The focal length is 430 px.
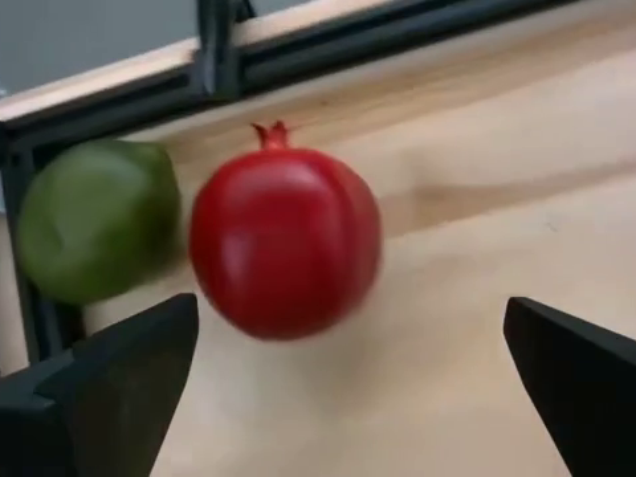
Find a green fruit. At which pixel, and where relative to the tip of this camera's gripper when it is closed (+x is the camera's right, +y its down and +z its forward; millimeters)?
[101,217], offset (-107, -29, 81)

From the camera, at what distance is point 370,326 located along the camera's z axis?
217mm

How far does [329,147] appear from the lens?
229 millimetres

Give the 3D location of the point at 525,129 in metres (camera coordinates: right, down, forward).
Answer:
(0.107, -0.056, 0.219)

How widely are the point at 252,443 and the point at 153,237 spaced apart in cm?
11.5

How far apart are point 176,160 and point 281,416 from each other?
0.486ft

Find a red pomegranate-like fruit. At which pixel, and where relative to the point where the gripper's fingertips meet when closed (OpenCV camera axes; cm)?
(284, 244), offset (-2.4, -1.8, 5.2)

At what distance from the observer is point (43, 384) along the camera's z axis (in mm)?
62

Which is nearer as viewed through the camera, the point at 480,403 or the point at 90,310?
the point at 480,403

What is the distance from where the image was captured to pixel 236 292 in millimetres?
166

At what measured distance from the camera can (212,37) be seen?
213 mm

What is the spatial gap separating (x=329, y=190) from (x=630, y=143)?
16.3cm

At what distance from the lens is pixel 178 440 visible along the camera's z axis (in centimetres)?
22.2

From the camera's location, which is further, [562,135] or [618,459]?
[562,135]

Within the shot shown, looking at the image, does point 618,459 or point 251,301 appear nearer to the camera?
point 618,459

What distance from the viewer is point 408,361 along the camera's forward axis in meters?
0.213

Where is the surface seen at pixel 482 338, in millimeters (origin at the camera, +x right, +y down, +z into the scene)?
(82, 49, 210)

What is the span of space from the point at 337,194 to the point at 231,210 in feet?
0.137

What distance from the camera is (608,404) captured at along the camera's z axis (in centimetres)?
7.3
